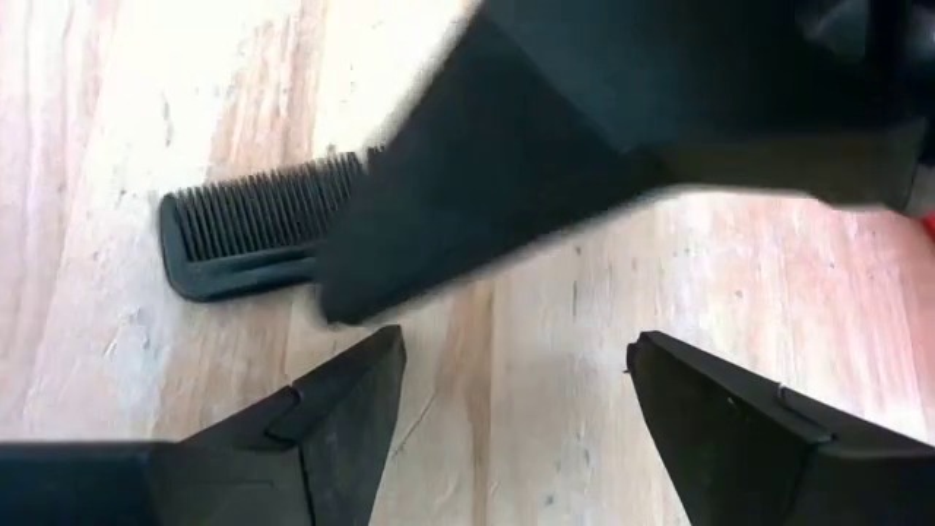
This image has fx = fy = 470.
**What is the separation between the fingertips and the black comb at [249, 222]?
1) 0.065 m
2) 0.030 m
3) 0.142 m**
1

